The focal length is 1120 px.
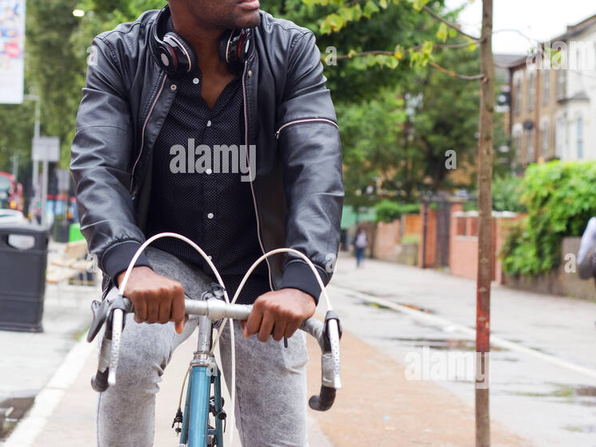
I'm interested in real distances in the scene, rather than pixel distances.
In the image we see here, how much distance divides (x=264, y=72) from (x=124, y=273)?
710 millimetres

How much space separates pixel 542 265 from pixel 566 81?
24857mm

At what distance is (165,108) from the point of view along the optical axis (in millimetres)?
2741

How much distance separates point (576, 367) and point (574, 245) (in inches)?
468

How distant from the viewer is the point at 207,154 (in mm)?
2769

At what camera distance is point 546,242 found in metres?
23.6

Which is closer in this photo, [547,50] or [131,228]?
[131,228]

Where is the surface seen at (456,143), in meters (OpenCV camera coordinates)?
(7.01, -3.55, 50.33)

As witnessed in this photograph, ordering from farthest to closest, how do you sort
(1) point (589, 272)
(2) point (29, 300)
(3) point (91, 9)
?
(3) point (91, 9), (1) point (589, 272), (2) point (29, 300)

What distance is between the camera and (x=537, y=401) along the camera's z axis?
890 centimetres

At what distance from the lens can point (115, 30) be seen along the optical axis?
2887mm

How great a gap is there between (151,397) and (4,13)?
19633 millimetres

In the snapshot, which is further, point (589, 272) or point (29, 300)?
point (589, 272)

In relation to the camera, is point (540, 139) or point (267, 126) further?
point (540, 139)

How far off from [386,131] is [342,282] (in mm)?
15858

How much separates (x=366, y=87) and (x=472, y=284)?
12646mm

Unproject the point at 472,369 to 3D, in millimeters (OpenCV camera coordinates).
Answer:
(1691, 1420, 11103)

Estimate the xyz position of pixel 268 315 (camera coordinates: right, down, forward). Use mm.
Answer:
(-59, 187, 2269)

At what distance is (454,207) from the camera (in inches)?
1449

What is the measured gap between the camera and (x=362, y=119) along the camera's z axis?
39.6 metres

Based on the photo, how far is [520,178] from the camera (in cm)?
4419

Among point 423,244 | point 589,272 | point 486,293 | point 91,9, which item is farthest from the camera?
point 423,244

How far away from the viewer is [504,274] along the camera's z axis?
87.8 ft
